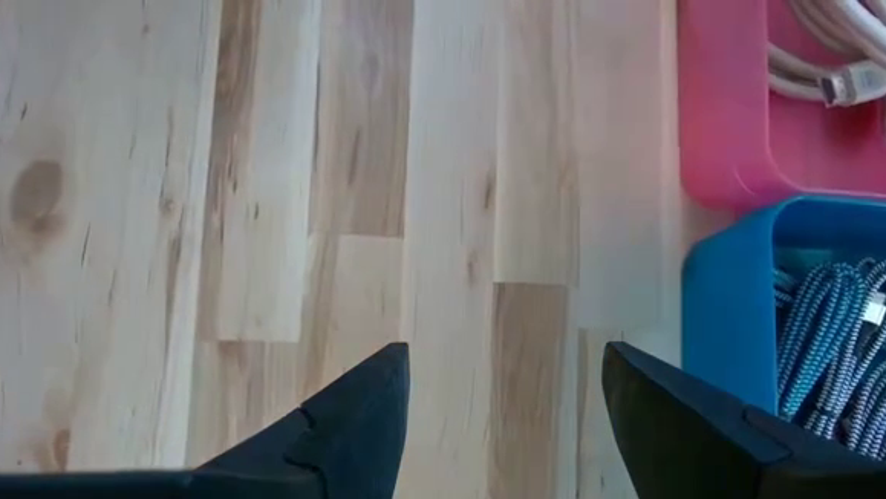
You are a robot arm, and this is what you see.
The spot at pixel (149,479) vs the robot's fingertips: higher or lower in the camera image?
Lower
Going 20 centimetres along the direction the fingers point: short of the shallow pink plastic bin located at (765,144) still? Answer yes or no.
No
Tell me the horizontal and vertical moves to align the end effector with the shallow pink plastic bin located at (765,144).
Right 11.0 centimetres, up 3.5 centimetres
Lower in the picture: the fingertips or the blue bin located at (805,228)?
The fingertips
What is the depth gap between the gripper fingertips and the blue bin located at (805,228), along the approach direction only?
13.0 centimetres
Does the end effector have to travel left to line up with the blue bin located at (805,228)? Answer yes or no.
No
